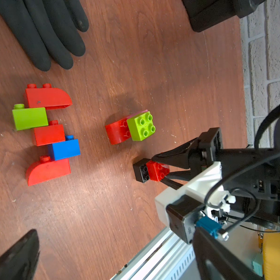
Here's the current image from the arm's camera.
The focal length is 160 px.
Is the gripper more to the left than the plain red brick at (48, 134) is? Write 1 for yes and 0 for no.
0
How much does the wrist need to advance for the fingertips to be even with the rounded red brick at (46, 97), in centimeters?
11.6 cm.
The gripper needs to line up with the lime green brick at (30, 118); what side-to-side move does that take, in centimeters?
9.3 cm left.
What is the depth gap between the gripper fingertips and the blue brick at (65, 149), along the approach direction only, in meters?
0.103 m.
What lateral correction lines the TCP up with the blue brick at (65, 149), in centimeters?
6.3 cm left.
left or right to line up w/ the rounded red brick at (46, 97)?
Left.
